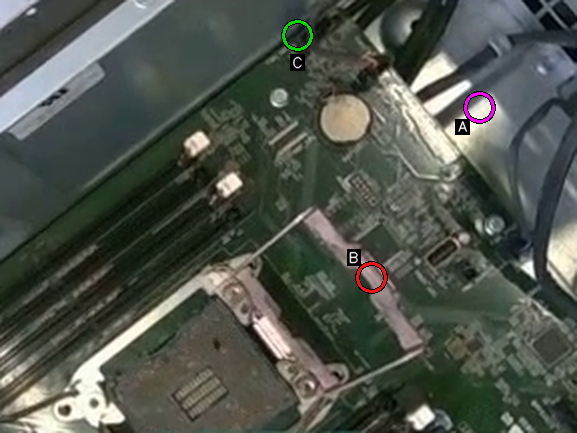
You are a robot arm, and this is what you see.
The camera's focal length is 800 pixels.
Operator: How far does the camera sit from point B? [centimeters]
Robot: 32.2
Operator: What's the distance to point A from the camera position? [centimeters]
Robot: 35.0
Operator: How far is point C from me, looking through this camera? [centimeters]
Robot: 33.2
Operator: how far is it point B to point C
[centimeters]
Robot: 10.4
